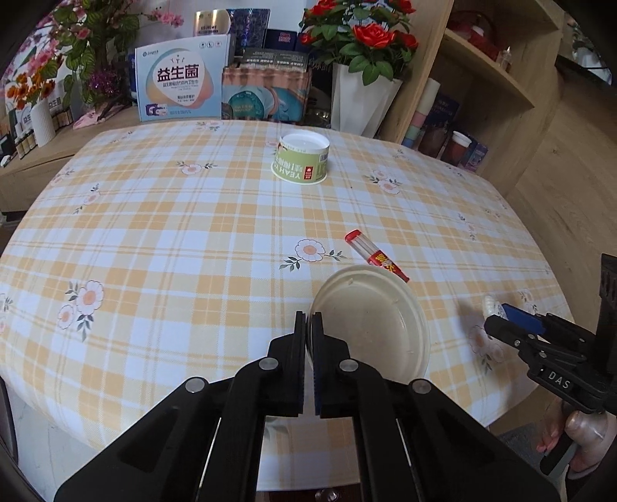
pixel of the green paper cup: (302,158)
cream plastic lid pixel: (372,321)
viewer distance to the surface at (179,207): 25.4 centimetres
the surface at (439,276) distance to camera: 26.4 centimetres
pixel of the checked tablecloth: (174,232)
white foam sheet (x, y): Not found
